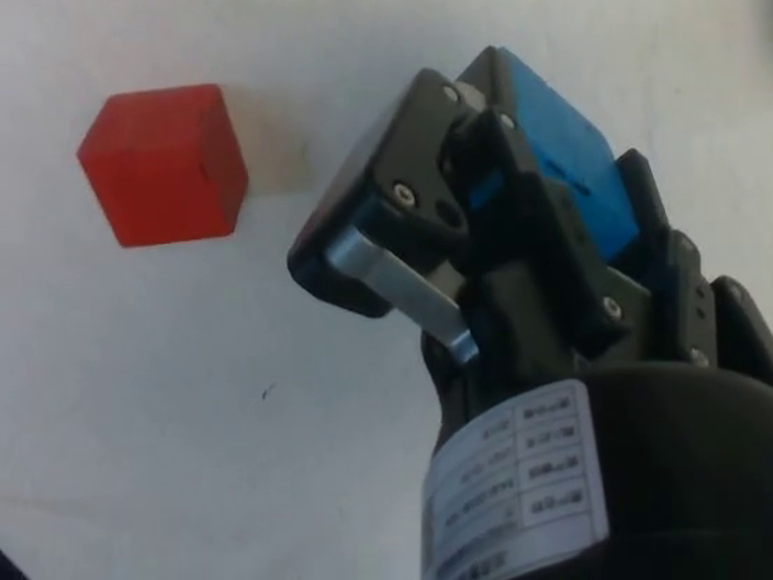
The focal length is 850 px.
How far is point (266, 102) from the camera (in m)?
0.384
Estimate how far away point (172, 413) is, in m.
0.513
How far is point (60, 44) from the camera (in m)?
0.364
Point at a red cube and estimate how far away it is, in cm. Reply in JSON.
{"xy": [160, 156], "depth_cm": 34.1}
